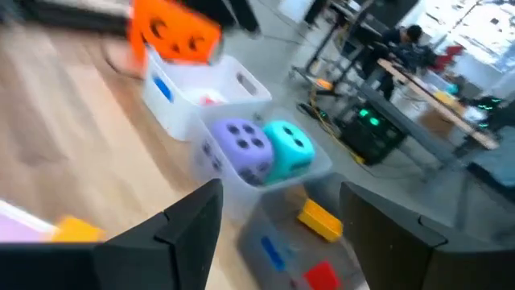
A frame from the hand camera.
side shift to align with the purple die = left: 3.5 cm
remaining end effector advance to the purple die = 23.0 cm
